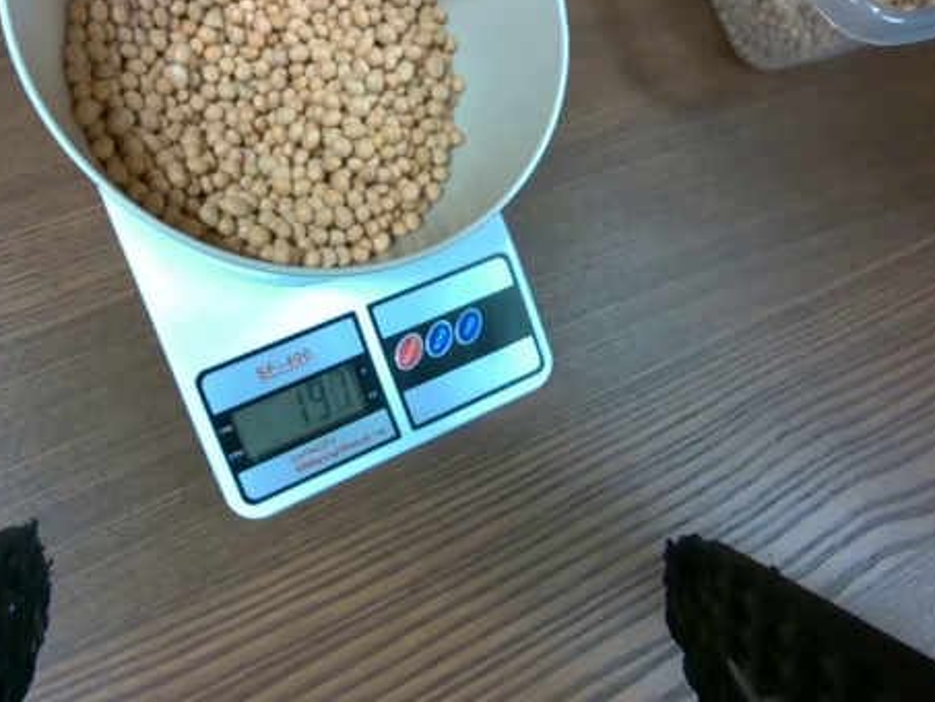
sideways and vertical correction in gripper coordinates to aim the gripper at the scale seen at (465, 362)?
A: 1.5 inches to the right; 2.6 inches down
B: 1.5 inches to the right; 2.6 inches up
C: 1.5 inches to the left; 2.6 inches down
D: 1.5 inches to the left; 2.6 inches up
A
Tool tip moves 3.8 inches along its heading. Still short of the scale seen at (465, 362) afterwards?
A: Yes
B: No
A
